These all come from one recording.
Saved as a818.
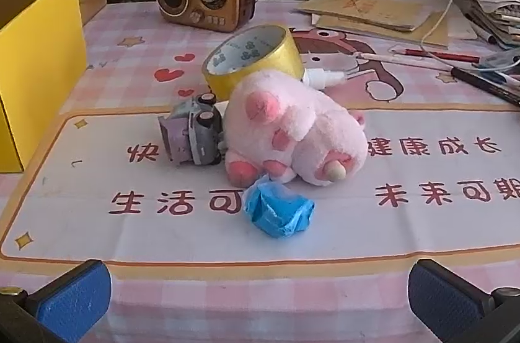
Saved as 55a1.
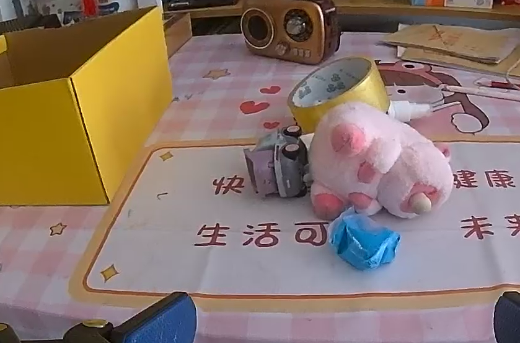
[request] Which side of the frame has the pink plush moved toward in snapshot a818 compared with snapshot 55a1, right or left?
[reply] left
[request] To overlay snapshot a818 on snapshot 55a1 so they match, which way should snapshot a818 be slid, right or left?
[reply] right
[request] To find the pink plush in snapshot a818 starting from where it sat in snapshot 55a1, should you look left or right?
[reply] left
